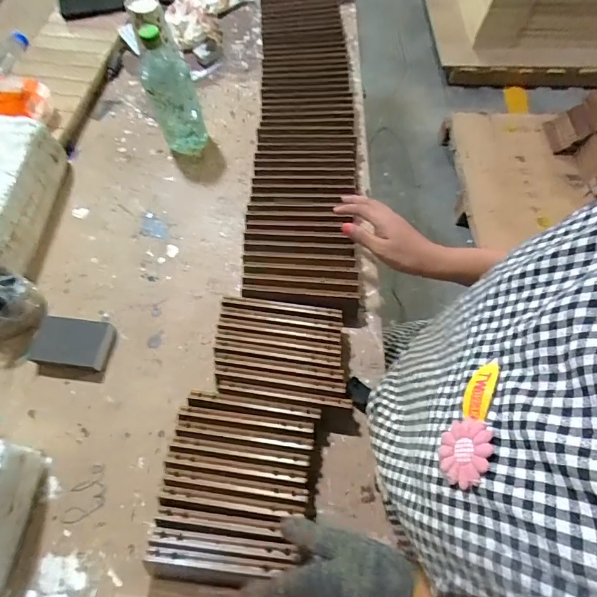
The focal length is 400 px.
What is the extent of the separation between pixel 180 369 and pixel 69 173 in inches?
19.17

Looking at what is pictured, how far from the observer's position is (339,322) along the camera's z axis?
0.565 meters

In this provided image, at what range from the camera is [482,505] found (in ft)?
0.705

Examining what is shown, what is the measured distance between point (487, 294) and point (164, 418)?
0.444m

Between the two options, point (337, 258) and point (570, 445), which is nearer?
point (570, 445)

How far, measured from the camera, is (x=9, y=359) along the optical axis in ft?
2.021

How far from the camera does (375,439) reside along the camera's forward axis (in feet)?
1.173

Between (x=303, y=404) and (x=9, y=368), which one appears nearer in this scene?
(x=303, y=404)

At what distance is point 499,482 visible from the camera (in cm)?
20.9

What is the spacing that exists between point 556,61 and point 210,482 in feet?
8.887

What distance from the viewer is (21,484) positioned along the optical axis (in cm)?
47.9

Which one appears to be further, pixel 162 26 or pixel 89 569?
pixel 162 26

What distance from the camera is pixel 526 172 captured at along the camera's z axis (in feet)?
5.574

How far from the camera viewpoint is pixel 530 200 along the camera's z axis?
5.514 ft

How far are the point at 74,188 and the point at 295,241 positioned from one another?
1.518 feet

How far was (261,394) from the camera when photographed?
0.522 meters

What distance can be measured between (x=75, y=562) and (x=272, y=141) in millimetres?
697

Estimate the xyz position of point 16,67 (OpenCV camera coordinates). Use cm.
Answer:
(-70.6, -57.9, 100.7)

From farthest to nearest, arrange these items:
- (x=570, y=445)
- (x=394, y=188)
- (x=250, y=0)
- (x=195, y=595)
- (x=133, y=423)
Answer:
1. (x=394, y=188)
2. (x=250, y=0)
3. (x=133, y=423)
4. (x=195, y=595)
5. (x=570, y=445)

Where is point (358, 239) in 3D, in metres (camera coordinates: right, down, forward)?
(0.079, -0.078, 0.533)

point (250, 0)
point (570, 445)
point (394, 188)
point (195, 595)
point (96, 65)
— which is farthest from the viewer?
point (394, 188)

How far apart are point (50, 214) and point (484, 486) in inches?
31.73

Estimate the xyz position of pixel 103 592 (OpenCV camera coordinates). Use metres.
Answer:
(-0.225, 0.340, 0.465)
